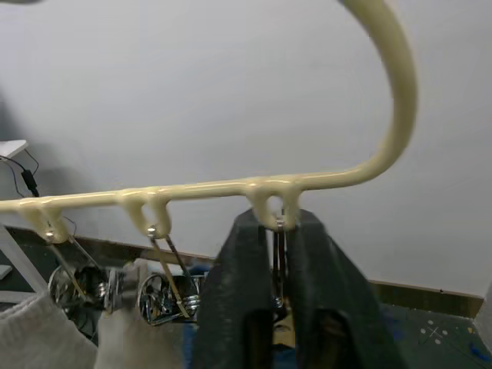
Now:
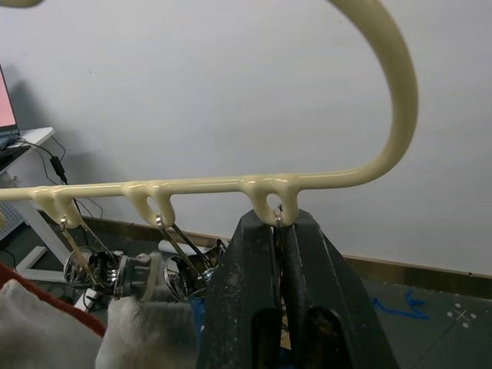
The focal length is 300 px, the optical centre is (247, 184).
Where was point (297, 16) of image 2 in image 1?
[278, 41]
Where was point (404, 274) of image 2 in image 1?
[379, 291]
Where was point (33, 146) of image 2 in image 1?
[4, 159]
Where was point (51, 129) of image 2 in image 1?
[25, 142]
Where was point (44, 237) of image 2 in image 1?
[11, 256]
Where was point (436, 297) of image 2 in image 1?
[410, 314]
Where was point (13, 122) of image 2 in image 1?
out of view
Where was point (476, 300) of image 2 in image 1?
[447, 317]
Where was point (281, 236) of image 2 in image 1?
on the gripper
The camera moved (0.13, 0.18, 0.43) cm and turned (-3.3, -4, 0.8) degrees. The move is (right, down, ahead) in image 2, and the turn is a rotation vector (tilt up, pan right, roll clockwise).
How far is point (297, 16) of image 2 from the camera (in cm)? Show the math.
In image 1: (278, 41)
Lens distortion: small
Corrected for the turn = (278, 41) rotated by (3.3, 4, -0.8) degrees = (298, 17)
Shift in x = 298 - 297 = 1 px, too small to triangulate
Depth: about 62.3 cm
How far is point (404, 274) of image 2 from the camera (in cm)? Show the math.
In image 1: (379, 291)
Lens distortion: small
Corrected for the turn = (379, 291) rotated by (3.3, 4, -0.8) degrees = (403, 273)
Shift in x = 403 - 404 = -1 px, too small to triangulate
Depth: about 91.9 cm
